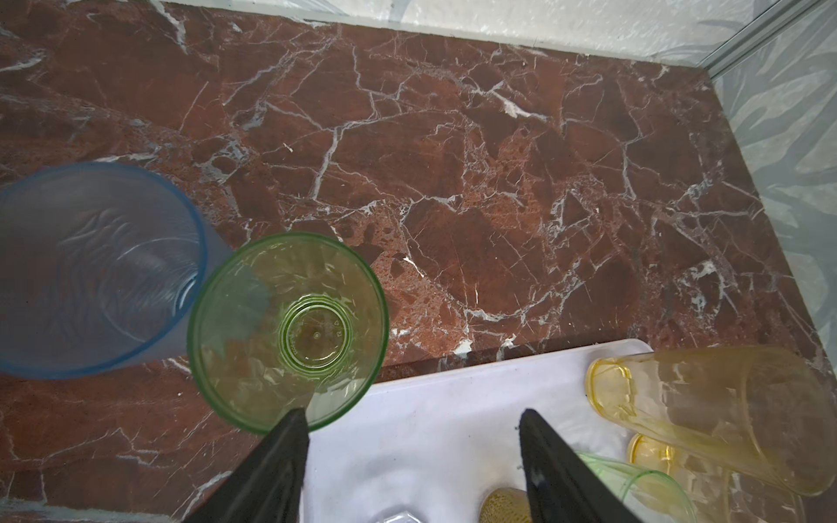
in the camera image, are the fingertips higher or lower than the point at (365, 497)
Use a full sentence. In the camera image, the fingertips appear higher than the point at (365, 497).
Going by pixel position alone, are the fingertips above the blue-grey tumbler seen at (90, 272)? No.
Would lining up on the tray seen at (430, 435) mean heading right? Yes
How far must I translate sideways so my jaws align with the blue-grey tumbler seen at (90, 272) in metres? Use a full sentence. The horizontal offset in the image from the tool tip to the blue-grey tumbler seen at (90, 272) is 0.177 metres to the left.
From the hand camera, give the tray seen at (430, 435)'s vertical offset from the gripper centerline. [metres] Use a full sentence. The TCP, moving up or down in the tool frame to center on the tray seen at (430, 435), needs to go 0.160 metres down.
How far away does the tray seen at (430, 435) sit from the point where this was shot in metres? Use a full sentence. The depth at the tray seen at (430, 435) is 0.262 metres.
